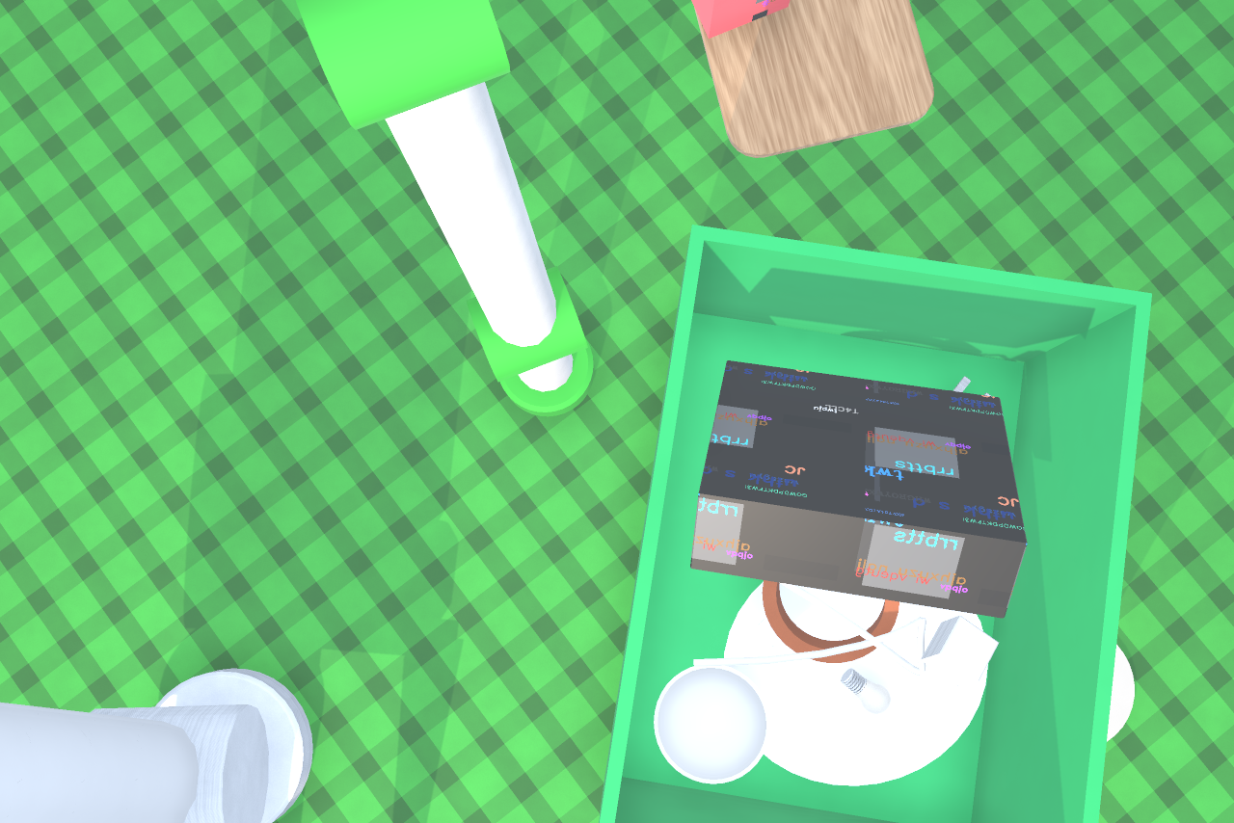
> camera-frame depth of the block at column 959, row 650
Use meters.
0.765 meters
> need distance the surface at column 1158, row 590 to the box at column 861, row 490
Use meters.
0.380 meters
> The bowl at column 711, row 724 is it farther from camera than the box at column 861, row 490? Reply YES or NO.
YES
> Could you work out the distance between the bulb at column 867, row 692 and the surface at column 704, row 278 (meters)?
0.331 meters
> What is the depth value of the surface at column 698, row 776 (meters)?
0.855 meters
